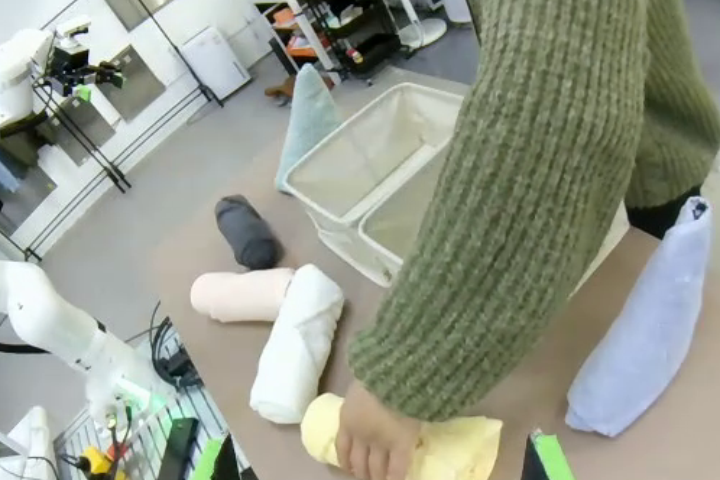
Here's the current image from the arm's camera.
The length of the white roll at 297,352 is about 0.22 m.
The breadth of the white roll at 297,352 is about 0.08 m.
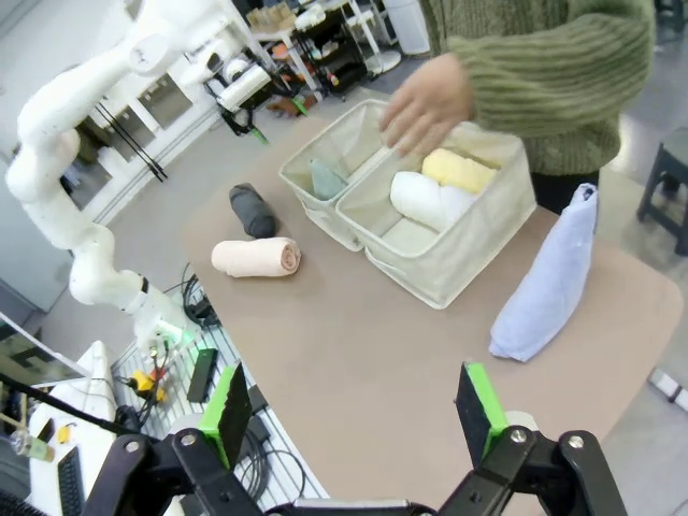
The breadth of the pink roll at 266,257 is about 0.07 m.
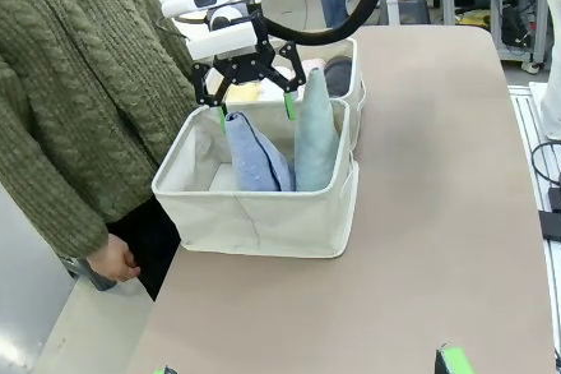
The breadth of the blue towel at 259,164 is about 0.06 m.
